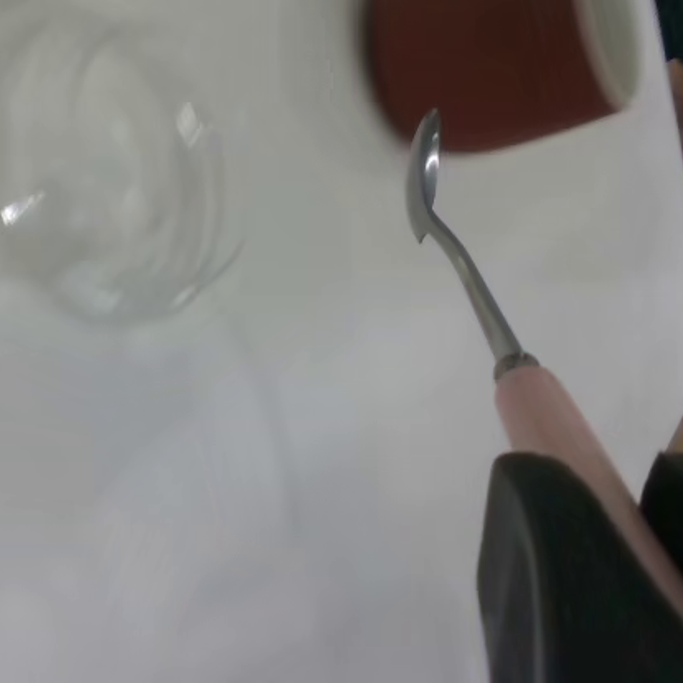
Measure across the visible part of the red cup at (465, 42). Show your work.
Physical span ~ 11.2 cm
Edges: (370, 65), (630, 3)
Apparent span = sqrt((630 - 370)**2 + (65 - 3)**2) = 267 px
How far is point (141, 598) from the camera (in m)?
0.283
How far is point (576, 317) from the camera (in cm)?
60.2
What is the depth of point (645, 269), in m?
0.735
